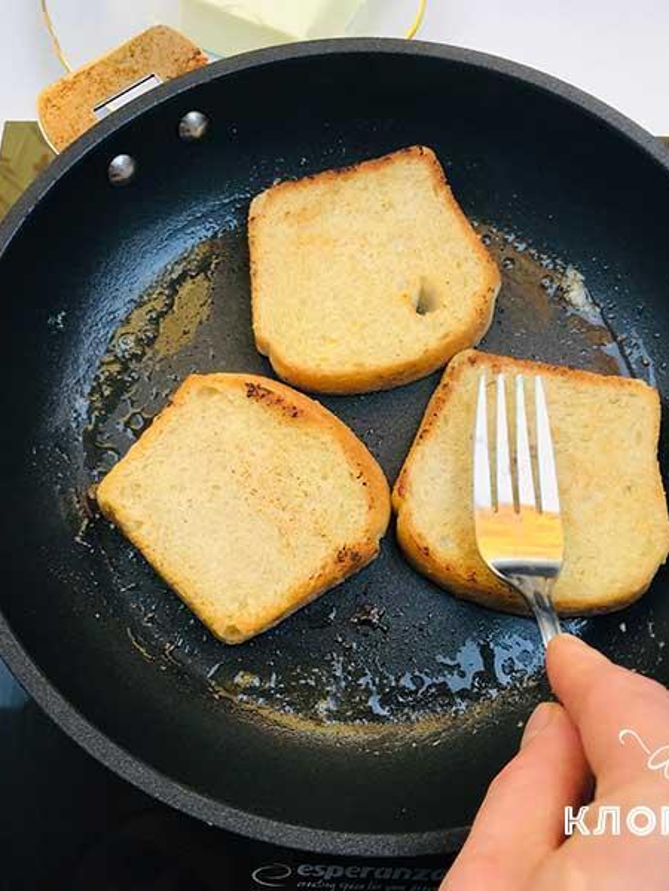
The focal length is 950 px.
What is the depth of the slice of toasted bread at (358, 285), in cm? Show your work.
Endpoints: (249, 273), (500, 274)
Actual span ~ 9.1 cm
Span in the image = sqrt((500 - 249)**2 + (274 - 273)**2) = 251 px
Distance = focal length * actual span / span in the image = 950 * 9.1 / 251 = 34.4 cm
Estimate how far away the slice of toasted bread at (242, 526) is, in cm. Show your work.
Endpoints: (184, 379), (359, 571)
Actual span ~ 8.5 cm
Span in the image = sqrt((359 - 184)**2 + (571 - 379)**2) = 260 px
Distance = focal length * actual span / span in the image = 950 * 8.5 / 260 = 31.1 cm
